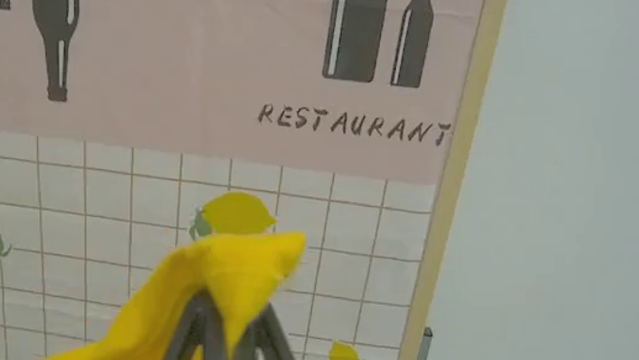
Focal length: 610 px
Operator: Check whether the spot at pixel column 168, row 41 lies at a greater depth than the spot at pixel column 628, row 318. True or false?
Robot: False
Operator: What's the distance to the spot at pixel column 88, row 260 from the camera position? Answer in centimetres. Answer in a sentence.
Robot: From where the picture was taken, the spot at pixel column 88, row 260 is about 62.0 centimeters away.
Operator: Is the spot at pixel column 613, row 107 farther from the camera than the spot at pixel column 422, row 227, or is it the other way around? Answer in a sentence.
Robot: Of the spot at pixel column 613, row 107 and the spot at pixel column 422, row 227, the one sitting further away is the spot at pixel column 613, row 107.
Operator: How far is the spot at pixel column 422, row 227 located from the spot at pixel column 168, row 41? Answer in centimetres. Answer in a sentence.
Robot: Measured point to point, the spot at pixel column 422, row 227 and the spot at pixel column 168, row 41 are 29.8 centimeters apart.
